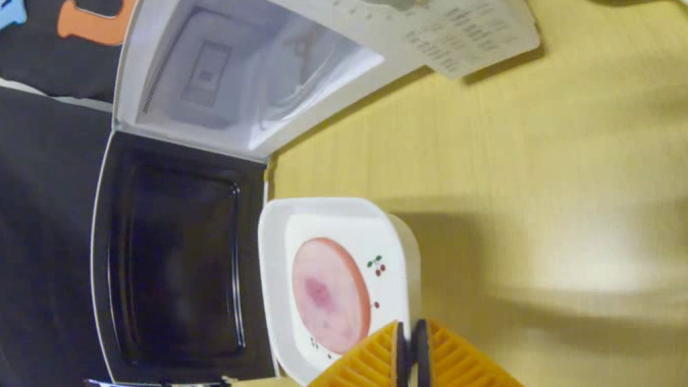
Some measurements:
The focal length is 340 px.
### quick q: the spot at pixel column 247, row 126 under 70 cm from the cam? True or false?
True.

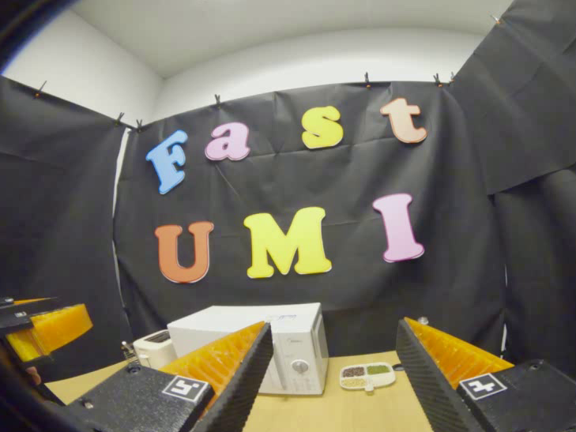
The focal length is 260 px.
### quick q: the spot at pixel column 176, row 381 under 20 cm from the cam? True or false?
True.

